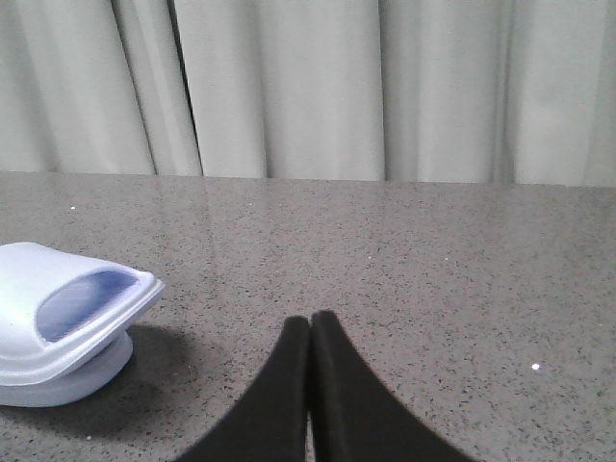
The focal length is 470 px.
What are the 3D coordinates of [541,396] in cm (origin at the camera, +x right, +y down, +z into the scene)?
(14.8, 11.2, 30.6)

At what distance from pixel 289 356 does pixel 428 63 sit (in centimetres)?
55.8

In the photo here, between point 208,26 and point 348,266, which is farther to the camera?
point 208,26

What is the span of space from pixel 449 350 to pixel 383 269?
4.59 inches

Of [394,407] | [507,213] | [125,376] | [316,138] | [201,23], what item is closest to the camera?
[394,407]

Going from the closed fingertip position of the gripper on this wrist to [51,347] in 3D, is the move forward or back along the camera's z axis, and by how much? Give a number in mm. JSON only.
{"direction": "forward", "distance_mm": 130}

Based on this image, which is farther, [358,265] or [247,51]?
[247,51]

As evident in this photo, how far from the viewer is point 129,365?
34.6 centimetres

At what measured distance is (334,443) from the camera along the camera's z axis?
6.6cm

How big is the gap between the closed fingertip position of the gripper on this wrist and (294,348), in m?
0.03

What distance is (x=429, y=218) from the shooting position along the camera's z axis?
538 mm

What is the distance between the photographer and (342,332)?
0.10 meters

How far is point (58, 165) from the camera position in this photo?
2.460 ft

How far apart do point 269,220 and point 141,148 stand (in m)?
0.27

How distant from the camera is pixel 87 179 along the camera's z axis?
2.299ft

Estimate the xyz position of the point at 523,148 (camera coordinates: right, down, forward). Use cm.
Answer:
(27.2, -9.3, 61.0)

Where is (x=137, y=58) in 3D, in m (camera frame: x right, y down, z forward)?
(-0.237, -0.222, 0.645)

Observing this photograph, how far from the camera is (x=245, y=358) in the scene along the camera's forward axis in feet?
1.14

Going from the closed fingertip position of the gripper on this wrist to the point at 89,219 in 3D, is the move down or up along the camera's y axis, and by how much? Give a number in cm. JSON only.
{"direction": "up", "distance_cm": 3.3}

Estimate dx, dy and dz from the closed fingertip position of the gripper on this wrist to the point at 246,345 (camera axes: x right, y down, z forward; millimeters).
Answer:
(-50, 63, 243)

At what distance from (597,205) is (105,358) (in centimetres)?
53.7

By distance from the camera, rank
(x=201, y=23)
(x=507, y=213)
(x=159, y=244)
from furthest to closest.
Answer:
(x=201, y=23) > (x=507, y=213) > (x=159, y=244)

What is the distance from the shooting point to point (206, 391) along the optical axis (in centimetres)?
32.1

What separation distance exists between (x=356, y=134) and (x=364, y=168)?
0.05 meters

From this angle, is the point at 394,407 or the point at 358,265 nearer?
the point at 394,407

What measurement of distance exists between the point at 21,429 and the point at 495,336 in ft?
1.08

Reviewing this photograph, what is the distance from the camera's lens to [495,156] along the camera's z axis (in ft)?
2.06
